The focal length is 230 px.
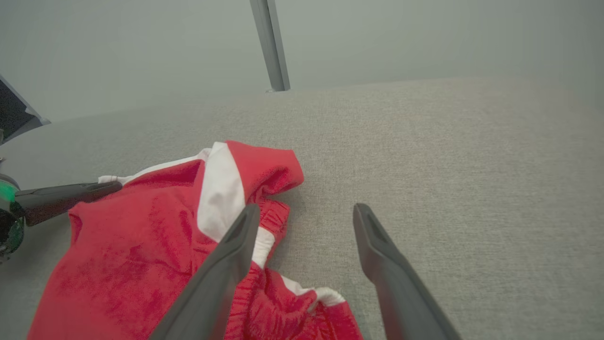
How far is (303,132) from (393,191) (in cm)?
12.6

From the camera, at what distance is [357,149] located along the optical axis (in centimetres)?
23.6

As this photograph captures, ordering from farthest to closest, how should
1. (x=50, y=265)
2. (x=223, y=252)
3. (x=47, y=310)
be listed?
(x=50, y=265) → (x=47, y=310) → (x=223, y=252)

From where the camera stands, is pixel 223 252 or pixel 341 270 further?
pixel 341 270

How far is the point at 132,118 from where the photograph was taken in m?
0.390

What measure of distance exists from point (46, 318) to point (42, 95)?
1153mm

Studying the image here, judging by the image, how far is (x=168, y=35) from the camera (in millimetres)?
622

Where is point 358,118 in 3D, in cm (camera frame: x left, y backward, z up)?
(-6.9, -28.0, 8.5)

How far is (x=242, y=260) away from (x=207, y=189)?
0.214 ft

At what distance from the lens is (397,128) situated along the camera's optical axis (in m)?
0.255

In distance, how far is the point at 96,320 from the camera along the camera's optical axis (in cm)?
12.4

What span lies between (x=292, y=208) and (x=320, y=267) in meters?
0.056

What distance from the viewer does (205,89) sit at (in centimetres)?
72.4

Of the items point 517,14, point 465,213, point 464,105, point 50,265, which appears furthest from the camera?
point 517,14

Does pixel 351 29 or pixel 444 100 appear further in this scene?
pixel 351 29

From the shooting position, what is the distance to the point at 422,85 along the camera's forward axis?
12.89 inches

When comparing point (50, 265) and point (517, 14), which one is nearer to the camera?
point (50, 265)

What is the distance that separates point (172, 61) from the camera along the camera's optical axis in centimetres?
67.2

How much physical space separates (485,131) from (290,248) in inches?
9.11

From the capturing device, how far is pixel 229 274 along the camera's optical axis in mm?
73

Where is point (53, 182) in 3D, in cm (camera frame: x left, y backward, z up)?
(31.2, -27.9, 0.8)

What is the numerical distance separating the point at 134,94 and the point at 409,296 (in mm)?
988

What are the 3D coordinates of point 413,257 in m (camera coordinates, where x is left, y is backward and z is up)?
(-0.075, -0.156, -0.046)
